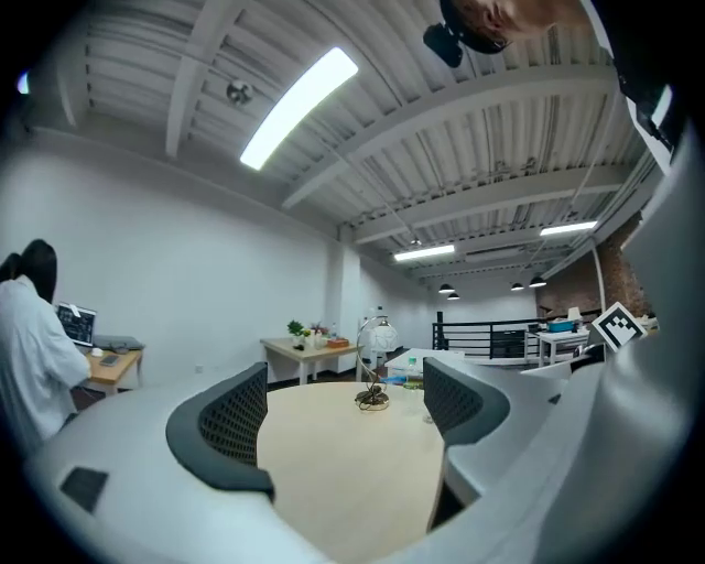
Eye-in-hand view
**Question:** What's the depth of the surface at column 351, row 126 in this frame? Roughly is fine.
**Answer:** About 1.39 m from the camera.

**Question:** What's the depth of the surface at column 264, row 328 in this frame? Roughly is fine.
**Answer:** About 2.14 m from the camera.

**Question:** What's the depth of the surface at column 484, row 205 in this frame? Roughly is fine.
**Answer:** About 2.00 m from the camera.

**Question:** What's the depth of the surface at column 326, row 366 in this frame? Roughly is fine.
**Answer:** About 2.94 m from the camera.

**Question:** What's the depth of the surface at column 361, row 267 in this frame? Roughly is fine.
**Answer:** About 4.11 m from the camera.

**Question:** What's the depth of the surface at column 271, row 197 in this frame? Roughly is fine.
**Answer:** About 2.18 m from the camera.

